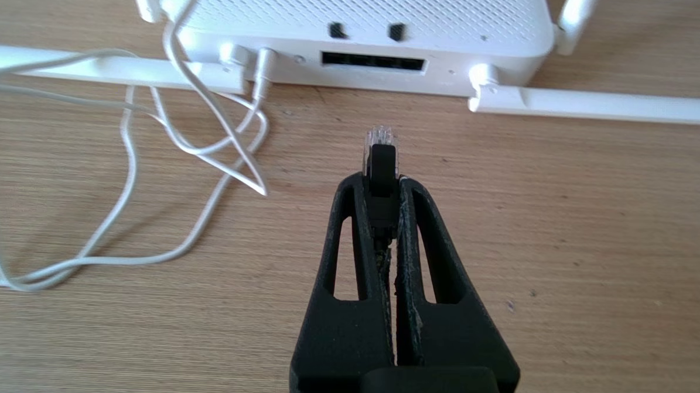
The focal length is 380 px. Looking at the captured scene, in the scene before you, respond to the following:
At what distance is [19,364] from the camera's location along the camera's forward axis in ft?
0.494

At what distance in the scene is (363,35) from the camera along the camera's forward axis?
0.190 meters

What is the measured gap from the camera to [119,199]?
0.597ft

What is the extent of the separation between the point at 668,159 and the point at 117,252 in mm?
286

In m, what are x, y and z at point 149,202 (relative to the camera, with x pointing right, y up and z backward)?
(-0.097, -0.003, -0.182)

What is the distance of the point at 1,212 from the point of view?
17.7 cm

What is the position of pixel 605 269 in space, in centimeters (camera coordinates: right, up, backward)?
(12.2, -3.5, -17.9)

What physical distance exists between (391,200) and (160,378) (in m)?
0.121

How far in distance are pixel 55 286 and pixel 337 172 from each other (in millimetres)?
137

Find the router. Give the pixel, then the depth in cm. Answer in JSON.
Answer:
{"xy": [371, 22], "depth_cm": 19.3}

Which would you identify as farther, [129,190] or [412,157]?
[412,157]

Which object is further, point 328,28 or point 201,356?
point 328,28

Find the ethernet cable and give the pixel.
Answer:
(381, 163)

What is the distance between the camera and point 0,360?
0.496ft

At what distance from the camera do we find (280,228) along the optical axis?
0.180 metres

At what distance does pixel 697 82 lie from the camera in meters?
0.232

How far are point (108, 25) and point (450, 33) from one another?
204mm

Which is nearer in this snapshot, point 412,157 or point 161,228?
point 161,228

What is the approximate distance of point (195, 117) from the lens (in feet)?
0.675
